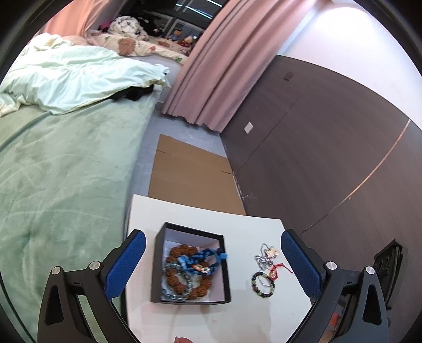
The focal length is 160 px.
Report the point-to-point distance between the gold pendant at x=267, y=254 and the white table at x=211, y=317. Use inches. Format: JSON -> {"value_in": 8.6}
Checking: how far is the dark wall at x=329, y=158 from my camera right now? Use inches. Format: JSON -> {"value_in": 26.6}
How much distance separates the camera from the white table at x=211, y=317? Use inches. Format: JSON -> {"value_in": 7.9}
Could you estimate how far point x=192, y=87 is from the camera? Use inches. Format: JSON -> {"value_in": 51.4}
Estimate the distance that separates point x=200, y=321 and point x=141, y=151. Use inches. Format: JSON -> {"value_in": 41.5}
